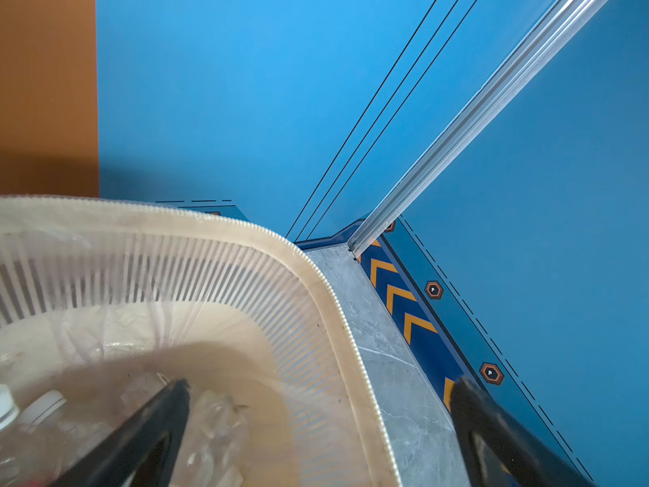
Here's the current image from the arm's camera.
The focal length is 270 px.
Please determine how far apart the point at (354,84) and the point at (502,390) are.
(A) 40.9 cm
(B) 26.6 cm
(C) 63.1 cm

C

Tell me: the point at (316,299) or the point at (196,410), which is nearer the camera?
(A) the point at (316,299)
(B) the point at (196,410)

A

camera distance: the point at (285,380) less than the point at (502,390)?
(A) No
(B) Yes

B

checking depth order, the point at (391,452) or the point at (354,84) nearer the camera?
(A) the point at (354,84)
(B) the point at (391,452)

B

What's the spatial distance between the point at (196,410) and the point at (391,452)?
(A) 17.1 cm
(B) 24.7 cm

B

